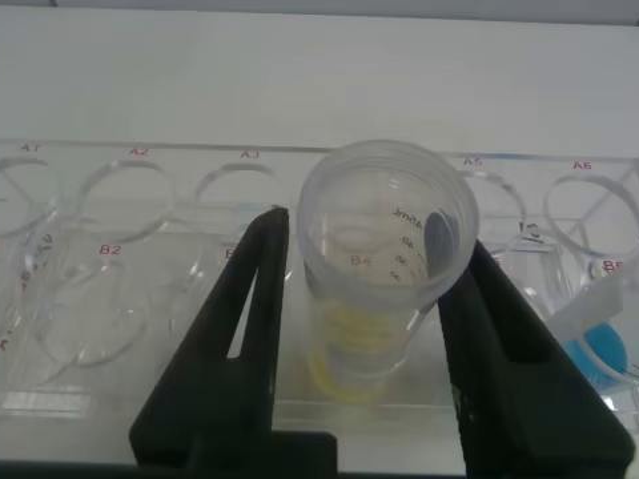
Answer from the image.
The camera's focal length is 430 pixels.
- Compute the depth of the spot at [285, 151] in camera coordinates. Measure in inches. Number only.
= 9.0
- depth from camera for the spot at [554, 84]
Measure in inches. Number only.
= 10.4
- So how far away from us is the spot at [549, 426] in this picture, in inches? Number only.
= 2.9
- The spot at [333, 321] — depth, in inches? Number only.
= 4.6
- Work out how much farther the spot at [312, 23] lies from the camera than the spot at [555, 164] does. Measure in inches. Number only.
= 2.3
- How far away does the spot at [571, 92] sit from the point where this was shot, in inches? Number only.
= 10.3
